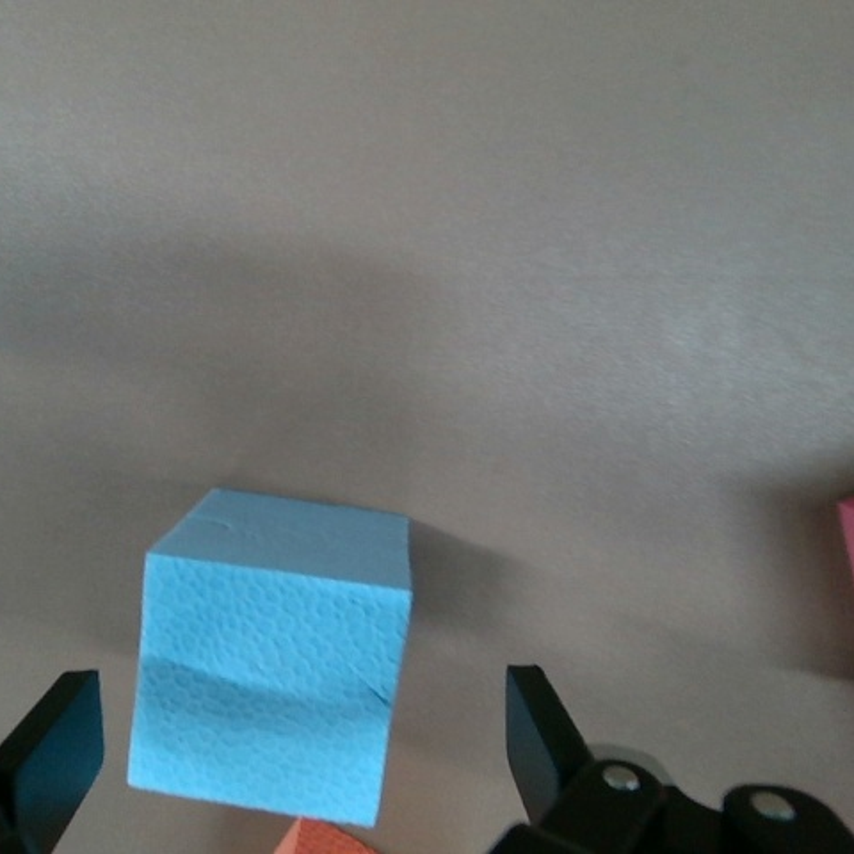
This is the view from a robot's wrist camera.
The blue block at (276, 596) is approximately 58 millimetres in width.
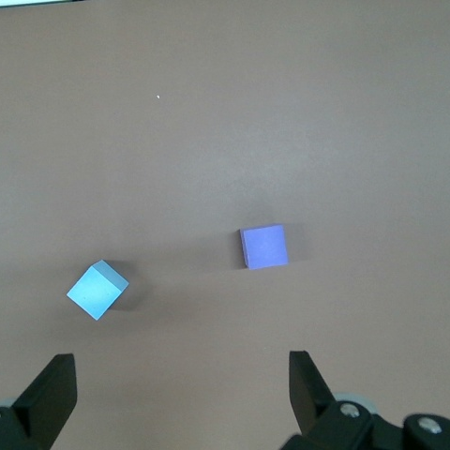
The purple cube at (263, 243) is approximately 64 millimetres in width.
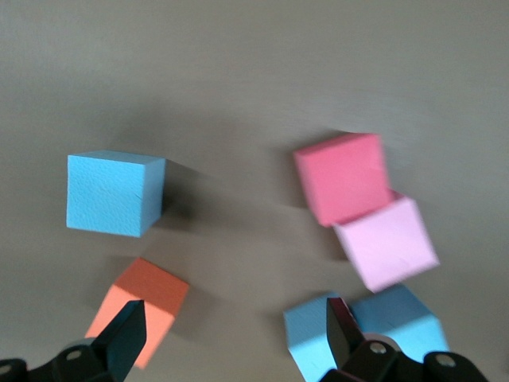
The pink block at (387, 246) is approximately 65 millimetres in width.
